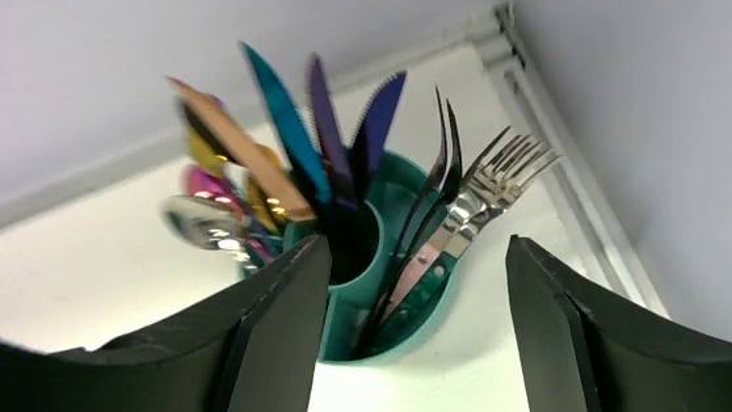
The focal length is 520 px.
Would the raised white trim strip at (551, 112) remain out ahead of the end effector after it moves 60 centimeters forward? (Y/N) N
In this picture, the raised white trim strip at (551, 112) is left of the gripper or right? Looks like right.
